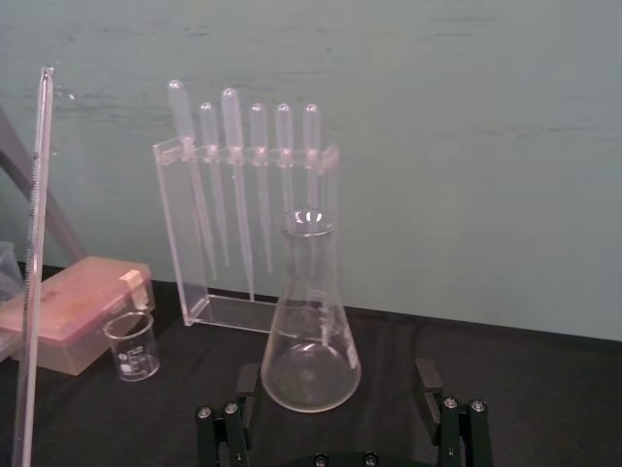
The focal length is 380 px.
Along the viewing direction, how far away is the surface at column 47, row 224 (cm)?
approximately 41.1 cm

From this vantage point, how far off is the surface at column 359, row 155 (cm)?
approximately 61.5 cm

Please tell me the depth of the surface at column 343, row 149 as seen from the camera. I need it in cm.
approximately 61.9 cm

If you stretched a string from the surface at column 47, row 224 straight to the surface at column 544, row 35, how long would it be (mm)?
approximately 639 mm

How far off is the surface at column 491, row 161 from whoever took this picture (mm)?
approximately 564 mm

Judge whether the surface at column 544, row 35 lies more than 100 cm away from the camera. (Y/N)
N

